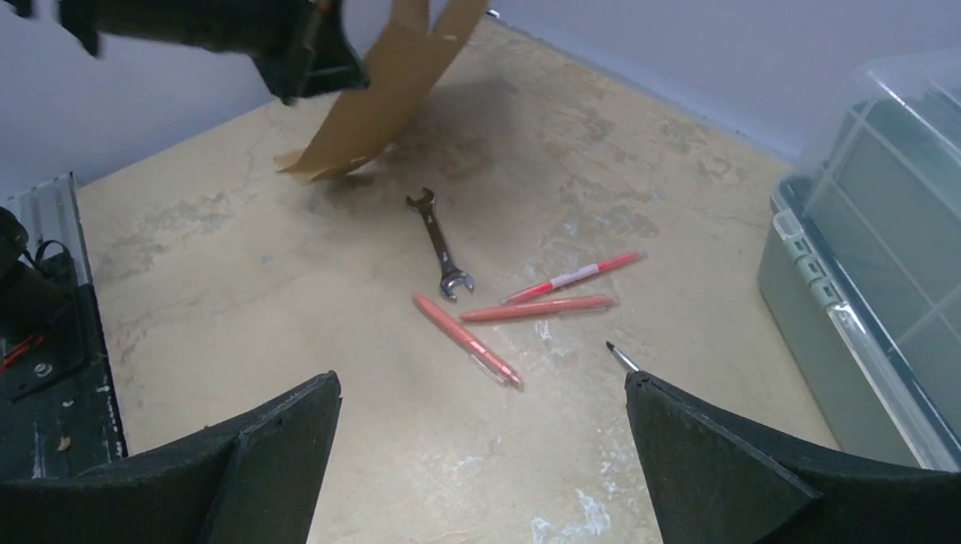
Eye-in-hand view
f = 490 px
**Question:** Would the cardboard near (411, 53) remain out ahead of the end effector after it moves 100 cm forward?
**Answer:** no

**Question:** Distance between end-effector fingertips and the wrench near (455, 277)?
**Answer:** approximately 35.0 cm

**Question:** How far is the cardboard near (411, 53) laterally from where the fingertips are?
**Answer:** left by 7.4 cm

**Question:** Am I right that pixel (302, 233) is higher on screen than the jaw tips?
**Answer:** yes

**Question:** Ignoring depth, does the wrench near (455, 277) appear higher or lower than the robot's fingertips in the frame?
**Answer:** higher

